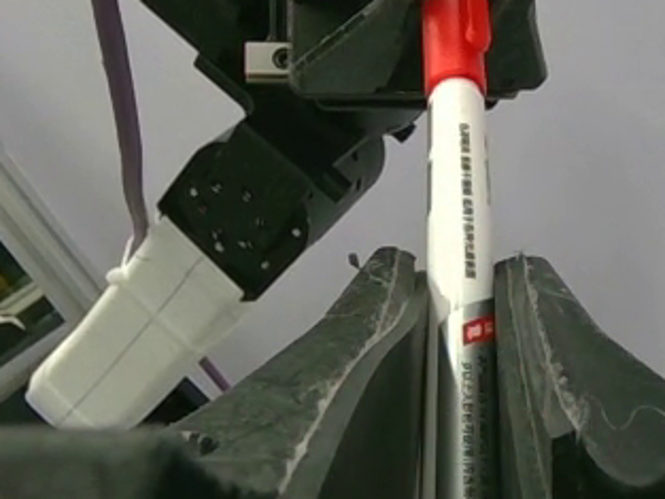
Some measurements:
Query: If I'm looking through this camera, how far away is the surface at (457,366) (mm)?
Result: About 120 millimetres from the camera.
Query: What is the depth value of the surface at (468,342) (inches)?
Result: The surface at (468,342) sits about 5 inches away.
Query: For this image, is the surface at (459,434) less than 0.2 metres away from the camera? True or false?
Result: true
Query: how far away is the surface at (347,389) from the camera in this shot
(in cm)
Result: Around 9 centimetres.
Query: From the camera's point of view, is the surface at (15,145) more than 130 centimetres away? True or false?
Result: false
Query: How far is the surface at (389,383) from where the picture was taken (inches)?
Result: 4 inches or so.
